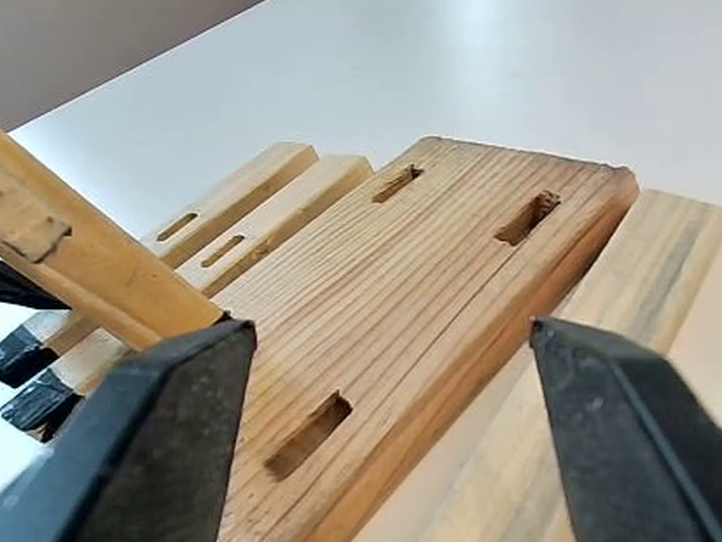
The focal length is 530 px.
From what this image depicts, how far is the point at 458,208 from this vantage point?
23.4 centimetres

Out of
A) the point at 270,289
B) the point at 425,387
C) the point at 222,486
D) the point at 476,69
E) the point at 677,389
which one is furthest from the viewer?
the point at 476,69

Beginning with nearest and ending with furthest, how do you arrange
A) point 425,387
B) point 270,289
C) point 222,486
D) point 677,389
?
point 677,389 → point 222,486 → point 425,387 → point 270,289

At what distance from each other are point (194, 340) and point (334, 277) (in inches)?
5.53

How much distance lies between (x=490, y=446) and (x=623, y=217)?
118 mm

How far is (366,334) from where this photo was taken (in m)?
0.192

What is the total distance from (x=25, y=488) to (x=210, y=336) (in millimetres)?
34

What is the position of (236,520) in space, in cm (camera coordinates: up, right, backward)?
(-7.1, -3.5, -15.1)

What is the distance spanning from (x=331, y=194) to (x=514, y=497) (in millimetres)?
207

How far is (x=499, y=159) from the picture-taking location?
9.96 inches

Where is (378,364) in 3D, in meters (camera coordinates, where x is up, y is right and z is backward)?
(-0.032, 0.006, -0.179)

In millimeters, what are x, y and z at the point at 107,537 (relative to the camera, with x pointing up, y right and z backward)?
(-29, -27, -59)

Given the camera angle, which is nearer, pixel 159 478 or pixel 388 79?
pixel 159 478

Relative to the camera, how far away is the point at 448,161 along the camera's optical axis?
10.69 inches

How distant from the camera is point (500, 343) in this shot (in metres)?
0.177

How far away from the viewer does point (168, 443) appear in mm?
71

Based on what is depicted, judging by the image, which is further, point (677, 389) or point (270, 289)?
point (270, 289)

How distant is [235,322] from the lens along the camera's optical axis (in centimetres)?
10.1

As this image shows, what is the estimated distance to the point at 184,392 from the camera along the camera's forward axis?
76 millimetres

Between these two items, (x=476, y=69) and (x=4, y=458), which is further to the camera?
(x=476, y=69)

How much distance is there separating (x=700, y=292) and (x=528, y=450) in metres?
0.109

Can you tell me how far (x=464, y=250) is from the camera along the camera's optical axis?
21.0 cm

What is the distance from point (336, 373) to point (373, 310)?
31 mm
